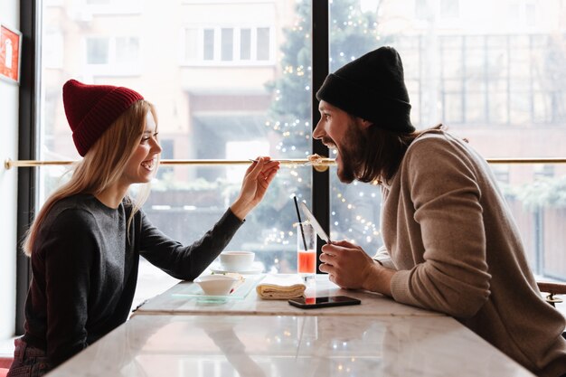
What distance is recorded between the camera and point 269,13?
2789 mm

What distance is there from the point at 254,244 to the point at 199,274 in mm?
1128

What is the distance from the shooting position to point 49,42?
9.42 feet

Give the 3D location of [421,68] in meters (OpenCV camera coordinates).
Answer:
(0.70, -0.60, 2.69)

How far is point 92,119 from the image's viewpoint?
1536 millimetres

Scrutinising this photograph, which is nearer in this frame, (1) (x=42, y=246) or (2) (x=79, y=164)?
(1) (x=42, y=246)

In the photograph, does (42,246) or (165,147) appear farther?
(165,147)

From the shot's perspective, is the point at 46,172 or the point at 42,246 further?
the point at 46,172

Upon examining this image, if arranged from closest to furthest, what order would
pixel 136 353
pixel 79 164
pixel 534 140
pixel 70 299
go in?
pixel 136 353
pixel 70 299
pixel 79 164
pixel 534 140

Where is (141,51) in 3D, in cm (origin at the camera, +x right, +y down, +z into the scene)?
(-75, -72, 284)

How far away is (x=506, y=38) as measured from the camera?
2656mm

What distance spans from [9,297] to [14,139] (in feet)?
2.65

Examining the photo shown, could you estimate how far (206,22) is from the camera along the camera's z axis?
9.23ft

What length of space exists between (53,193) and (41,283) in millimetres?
252

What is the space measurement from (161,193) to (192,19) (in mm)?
928

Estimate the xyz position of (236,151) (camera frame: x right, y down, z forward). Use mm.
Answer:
(-240, -191, 2775)

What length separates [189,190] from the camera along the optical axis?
279 centimetres

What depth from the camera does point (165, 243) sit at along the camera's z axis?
1731 millimetres

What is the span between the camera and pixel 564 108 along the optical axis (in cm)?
262

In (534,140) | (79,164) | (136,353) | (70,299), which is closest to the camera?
(136,353)

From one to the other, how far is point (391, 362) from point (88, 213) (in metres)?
0.90

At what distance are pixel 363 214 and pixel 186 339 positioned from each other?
188cm

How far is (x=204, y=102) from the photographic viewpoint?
2.81 meters
